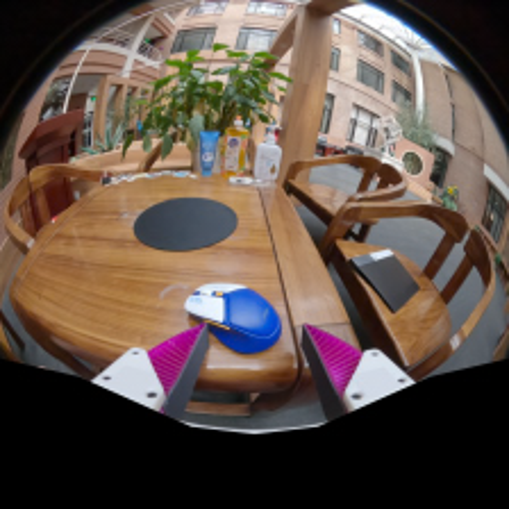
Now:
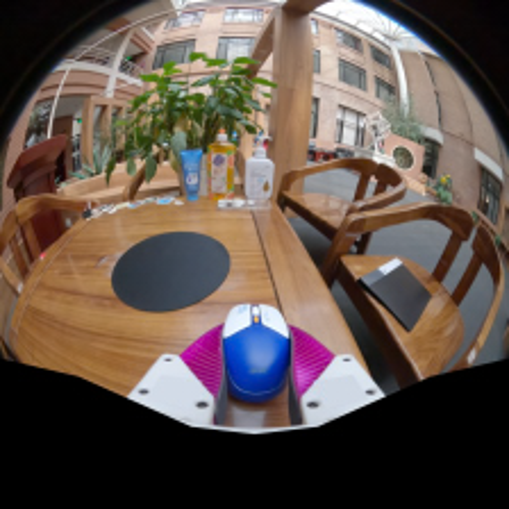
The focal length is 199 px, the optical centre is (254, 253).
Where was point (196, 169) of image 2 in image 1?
[212, 148]
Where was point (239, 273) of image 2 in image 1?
[244, 230]
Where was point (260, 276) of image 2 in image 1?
[261, 233]
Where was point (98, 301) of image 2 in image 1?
[120, 243]
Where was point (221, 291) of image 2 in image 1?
[228, 241]
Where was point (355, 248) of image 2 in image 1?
[353, 239]
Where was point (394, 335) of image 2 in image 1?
[378, 312]
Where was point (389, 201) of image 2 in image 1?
[388, 197]
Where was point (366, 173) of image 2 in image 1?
[371, 171]
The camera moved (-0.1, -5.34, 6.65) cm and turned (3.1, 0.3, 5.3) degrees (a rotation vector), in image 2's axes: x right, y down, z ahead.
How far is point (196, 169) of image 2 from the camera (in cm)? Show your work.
Match in image 1: (212, 148)
Lens distortion: too large to triangulate
Depth ≈ 54.0 cm
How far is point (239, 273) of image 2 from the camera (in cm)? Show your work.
Match in image 1: (244, 230)
Lens distortion: small
Without the rotation = (244, 230) rotated by (-3.1, -0.3, -5.3) degrees = (241, 242)
Disparity in y = 242 - 273 = -31 px
Pixels from centre = 242 - 253 = -11 px
Depth = (focal length * move down - pixels from centre * move ahead) / disparity = (199 * (-5.34) - (-11) * 6.65) / (-31) = (-1062.66 - (-73.15)) / (-31) = -989.51 / (-31) = 31.9 cm
